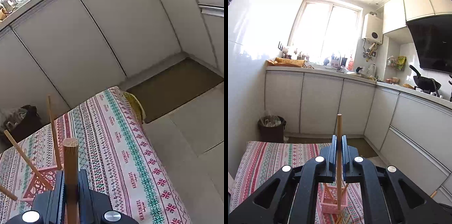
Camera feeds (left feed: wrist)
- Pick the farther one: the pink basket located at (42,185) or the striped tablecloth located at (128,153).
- The striped tablecloth is the farther one.
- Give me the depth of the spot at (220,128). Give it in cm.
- About 75.1 centimeters from the camera.
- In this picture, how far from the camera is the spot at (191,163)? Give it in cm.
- 70.7 centimeters or so.
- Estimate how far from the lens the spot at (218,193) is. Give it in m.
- Estimated at 0.561 meters.
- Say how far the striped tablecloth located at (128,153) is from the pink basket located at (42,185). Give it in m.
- The distance is about 0.197 meters.
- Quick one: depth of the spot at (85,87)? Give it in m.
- It's 1.239 meters away.
